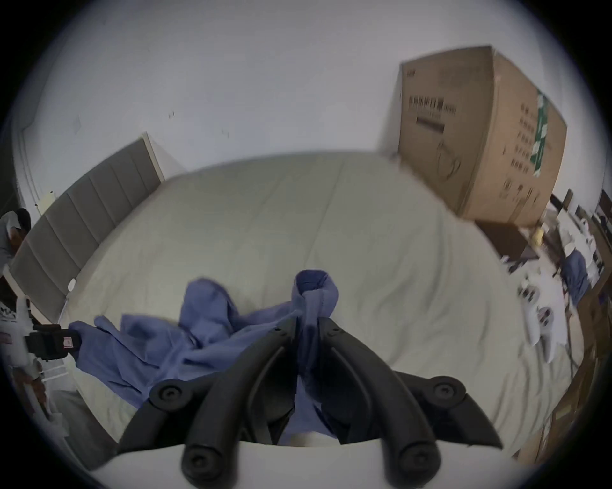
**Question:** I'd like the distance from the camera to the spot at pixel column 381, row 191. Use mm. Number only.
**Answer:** 503

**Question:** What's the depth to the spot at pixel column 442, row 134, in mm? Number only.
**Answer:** 406

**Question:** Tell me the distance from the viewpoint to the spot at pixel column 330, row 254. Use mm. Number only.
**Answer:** 341

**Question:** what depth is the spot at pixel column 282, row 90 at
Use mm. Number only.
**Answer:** 655

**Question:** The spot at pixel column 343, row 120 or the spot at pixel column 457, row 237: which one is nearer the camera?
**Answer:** spot at pixel column 457, row 237

